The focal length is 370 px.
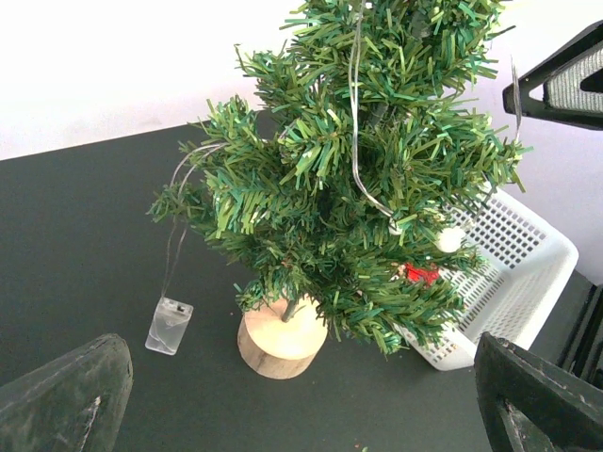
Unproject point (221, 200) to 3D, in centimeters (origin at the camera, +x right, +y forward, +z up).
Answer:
(-4.3, 19.8, 1.5)

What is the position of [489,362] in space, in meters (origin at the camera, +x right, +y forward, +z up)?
(0.044, 0.087, -0.032)

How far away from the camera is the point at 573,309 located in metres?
0.640

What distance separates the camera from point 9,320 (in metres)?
0.376

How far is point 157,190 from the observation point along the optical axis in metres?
0.562

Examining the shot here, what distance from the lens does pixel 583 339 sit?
1.955 feet

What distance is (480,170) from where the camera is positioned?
0.198 metres

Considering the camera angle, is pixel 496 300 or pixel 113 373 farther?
pixel 496 300

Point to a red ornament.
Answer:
[419, 273]

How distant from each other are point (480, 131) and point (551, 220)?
72.8 centimetres

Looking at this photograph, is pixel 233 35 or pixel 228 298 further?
pixel 233 35

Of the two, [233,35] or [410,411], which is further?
[233,35]

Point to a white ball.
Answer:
(450, 238)

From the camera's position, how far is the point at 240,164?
215 millimetres

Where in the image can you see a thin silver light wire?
(356, 113)

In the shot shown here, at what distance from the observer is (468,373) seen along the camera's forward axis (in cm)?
48.3

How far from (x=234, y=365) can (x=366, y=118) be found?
0.312 m

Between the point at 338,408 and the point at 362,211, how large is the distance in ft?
0.963

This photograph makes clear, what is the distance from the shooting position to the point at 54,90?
1.663 feet

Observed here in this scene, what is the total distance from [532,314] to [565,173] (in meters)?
0.432
